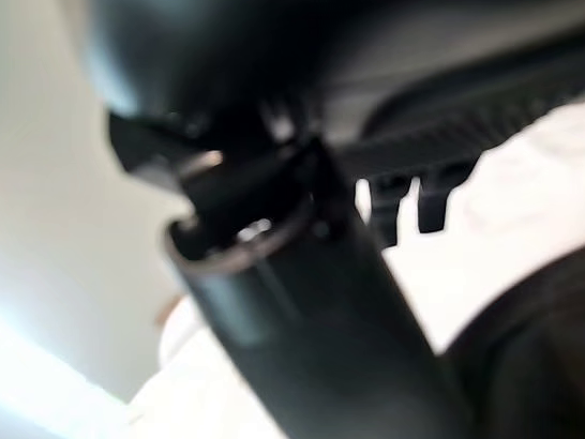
distance the spot at (216, 312) and the spot at (428, 181)
(Unit: m)
Answer:
~0.087 meters
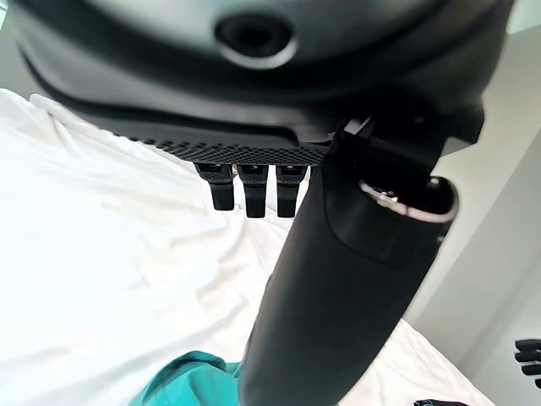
distance the spot at (114, 87) and the spot at (302, 214)
(Unit: m)
Answer:
~0.051 meters
